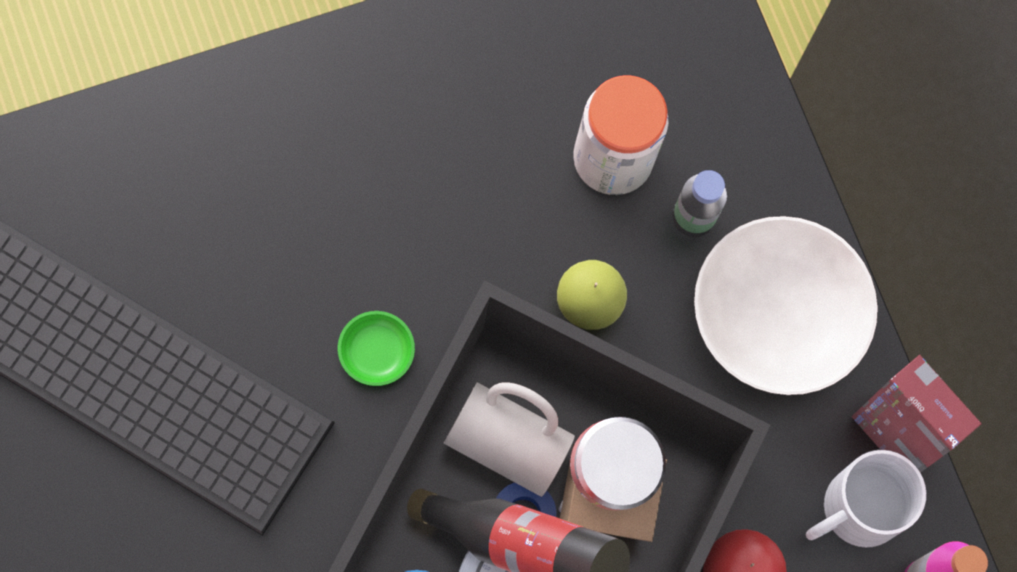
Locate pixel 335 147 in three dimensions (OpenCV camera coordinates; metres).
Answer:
(-0.176, -0.140, 2.134)

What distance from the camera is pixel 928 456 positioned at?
198.5 centimetres

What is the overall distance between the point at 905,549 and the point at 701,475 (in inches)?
8.34

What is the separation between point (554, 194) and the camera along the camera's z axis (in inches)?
84.06

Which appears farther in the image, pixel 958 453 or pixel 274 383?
pixel 958 453

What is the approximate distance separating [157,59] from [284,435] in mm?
1127

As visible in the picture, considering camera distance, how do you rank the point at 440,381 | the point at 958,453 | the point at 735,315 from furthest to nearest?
the point at 958,453 > the point at 735,315 > the point at 440,381

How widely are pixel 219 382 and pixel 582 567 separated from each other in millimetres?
432

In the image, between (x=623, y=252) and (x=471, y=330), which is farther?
(x=623, y=252)

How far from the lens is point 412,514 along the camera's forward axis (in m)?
1.99

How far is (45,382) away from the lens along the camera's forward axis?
2.04 meters

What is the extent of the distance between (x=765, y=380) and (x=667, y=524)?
0.17m

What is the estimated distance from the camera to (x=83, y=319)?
2.05 m

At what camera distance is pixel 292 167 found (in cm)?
212.6

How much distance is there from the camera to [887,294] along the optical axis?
9.642 feet

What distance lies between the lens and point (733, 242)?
2.09 metres

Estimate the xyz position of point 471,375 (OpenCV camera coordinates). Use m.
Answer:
(-0.037, 0.089, 2.077)

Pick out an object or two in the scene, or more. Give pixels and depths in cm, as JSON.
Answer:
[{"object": "jar", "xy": [620, 135], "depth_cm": 201.1}, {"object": "bowl", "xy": [375, 348], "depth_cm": 207.7}]
